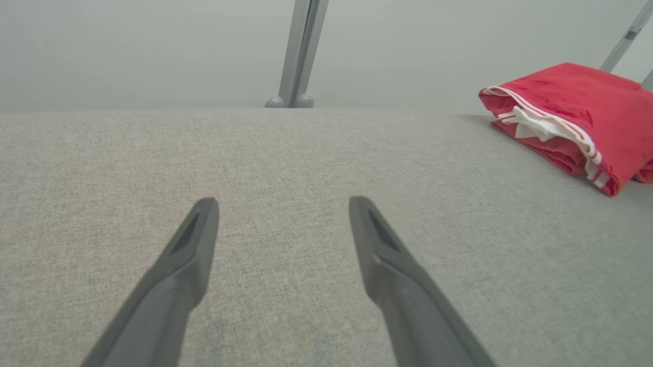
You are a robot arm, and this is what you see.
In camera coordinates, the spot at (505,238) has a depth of 251 mm.
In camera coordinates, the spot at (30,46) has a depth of 407 mm.
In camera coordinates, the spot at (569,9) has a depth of 810 mm.
